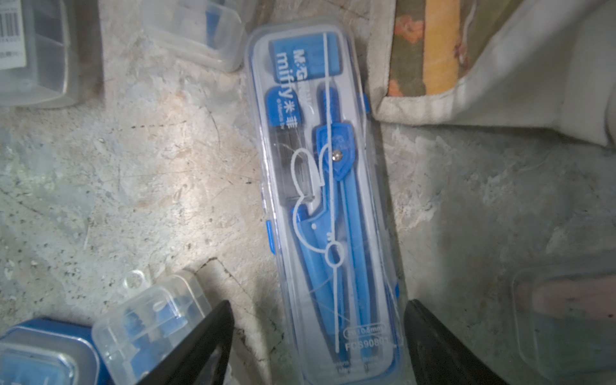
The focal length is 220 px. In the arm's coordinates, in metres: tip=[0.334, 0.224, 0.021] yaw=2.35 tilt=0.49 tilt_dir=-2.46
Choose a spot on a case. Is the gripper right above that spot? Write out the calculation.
Case: pixel (330, 245)
Where the gripper would land: (314, 309)
Offset right in the image ≈ 0.007 m
Offset up in the image ≈ 0.028 m
Image right, in the arm's axes = (cos(yaw), sin(yaw)) = (cos(2.35), sin(2.35)) = (-0.703, 0.711)
Image up, in the arm's axes = (-sin(yaw), cos(yaw)) = (-0.711, -0.703)
Move = offset right × image right + offset up × image up = 0.007 × (-0.703, 0.711) + 0.028 × (-0.711, -0.703) = (-0.025, -0.015) m
Goal = tip + move = (0.334, 0.224) + (-0.025, -0.015) = (0.309, 0.209) m
Distance to move = √((-0.025)² + (-0.015)²) = 0.029 m
Lined up (within 0.02 m)? 0.029 ≥ 0.02, so no
